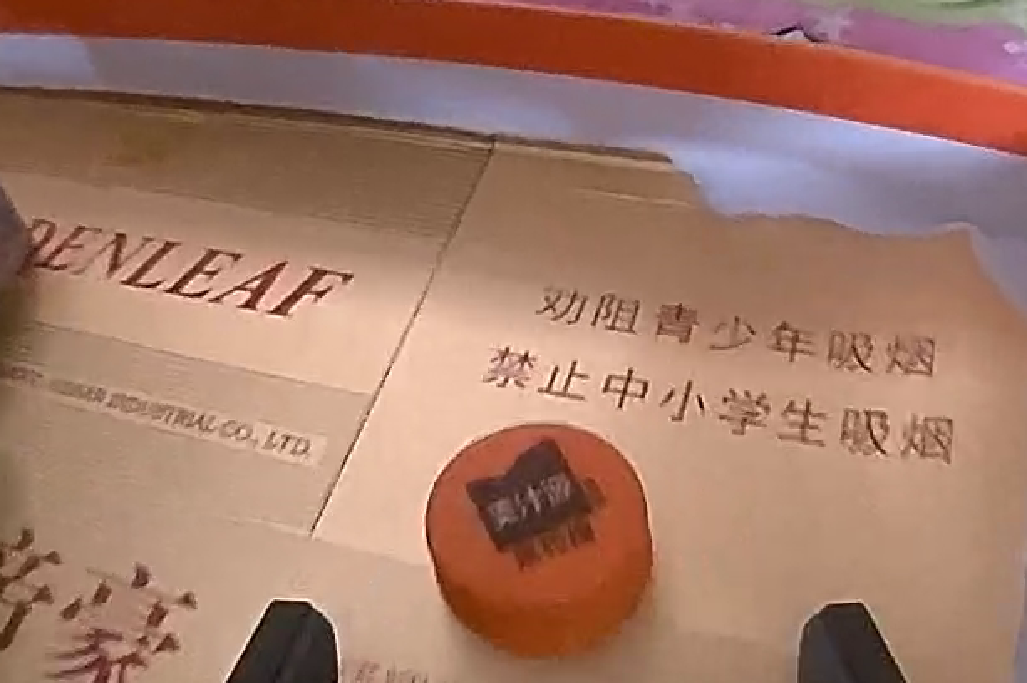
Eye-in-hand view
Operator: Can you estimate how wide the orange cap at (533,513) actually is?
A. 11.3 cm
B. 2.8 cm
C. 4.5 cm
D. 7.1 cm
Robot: B. 2.8 cm
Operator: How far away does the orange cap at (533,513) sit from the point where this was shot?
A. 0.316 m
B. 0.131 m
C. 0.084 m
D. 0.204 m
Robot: B. 0.131 m
